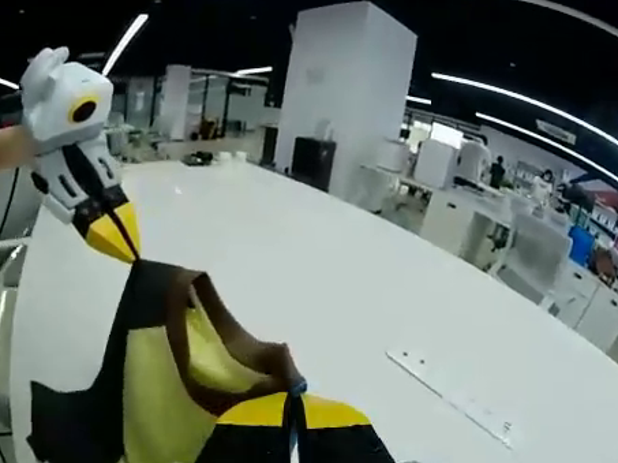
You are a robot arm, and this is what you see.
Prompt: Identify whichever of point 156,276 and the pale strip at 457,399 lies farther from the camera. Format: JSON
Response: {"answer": "pale strip at 457,399"}

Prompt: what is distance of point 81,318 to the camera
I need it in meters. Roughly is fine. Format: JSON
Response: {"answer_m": 0.36}

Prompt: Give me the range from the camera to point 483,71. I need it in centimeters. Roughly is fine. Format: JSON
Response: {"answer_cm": 346}

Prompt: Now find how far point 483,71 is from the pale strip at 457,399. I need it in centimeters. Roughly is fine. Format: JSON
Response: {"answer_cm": 495}

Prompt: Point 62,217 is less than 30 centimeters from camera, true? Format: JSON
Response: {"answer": true}

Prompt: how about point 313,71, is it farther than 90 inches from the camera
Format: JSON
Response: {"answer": true}

